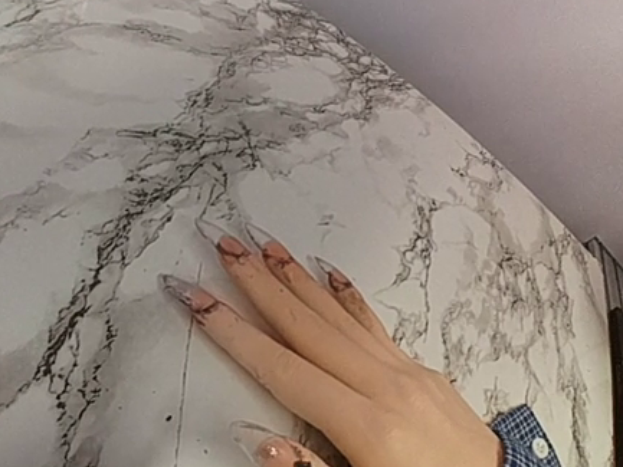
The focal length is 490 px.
Say the depth of point (389, 35).
=> about 479 mm
Can you tell how far point (419, 135) is from the camera?
=> about 386 mm
How much more distant from the viewpoint is point (616, 43) than point (72, 10)?
=> about 130 mm
What's the range from the camera to point (560, 335)?
=> about 324 mm
Depth to point (269, 127), please.
=> about 285 mm
At what distance from the camera does point (370, 200) appear?
=> about 292 mm
